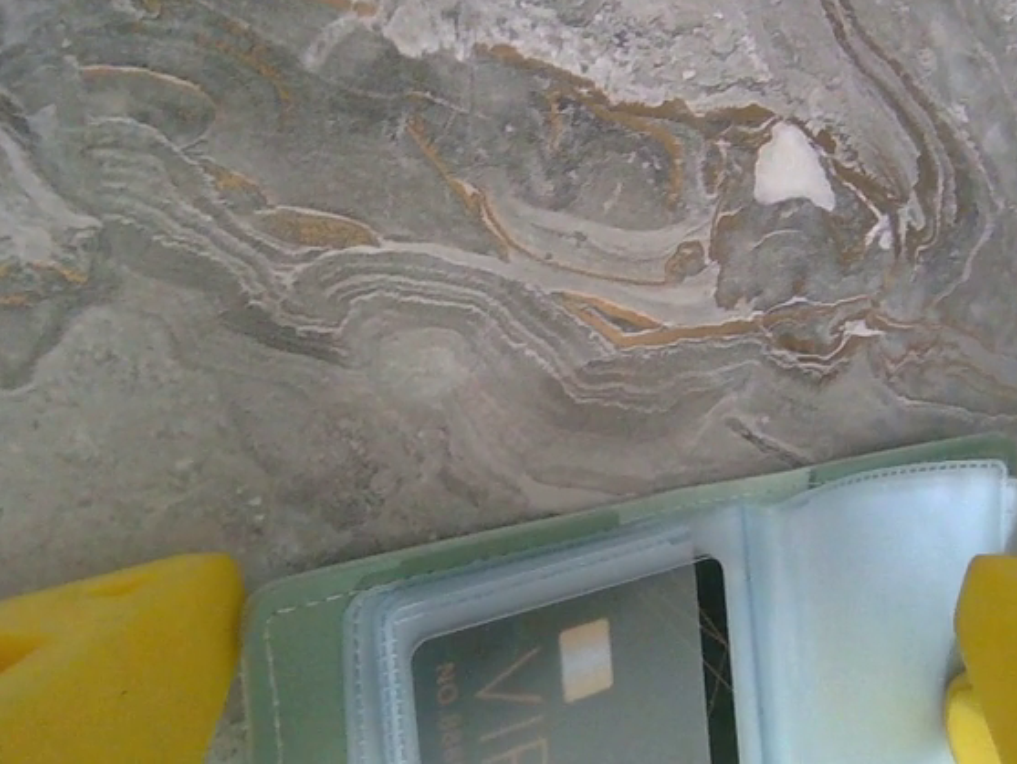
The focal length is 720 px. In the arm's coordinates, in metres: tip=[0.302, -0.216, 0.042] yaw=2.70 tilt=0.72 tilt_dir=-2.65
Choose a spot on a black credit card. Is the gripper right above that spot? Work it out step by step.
Black credit card: at (614, 673)
Going straight down, the gripper lands at: (538, 565)
Error right in the image ≈ 0.013 m
Error up in the image ≈ -0.017 m
Image right, in the arm's axes = (cos(yaw), sin(yaw)) = (cos(2.70), sin(2.70)) = (-0.904, 0.427)
Image up, in the arm's axes = (-sin(yaw), cos(yaw)) = (-0.427, -0.904)
Move = error right * image right + error up * image up = 0.013 * (-0.904, 0.427) + (-0.017) * (-0.427, -0.904) = (-0.004, 0.021) m
New position = tip + move = (0.302, -0.216) + (-0.004, 0.021) = (0.298, -0.195) m
Distance to move = sqrt((-0.004)^2 + 0.021^2) = 0.021 m
Lined up (within 0.02 m)? 0.021 >= 0.02, so no
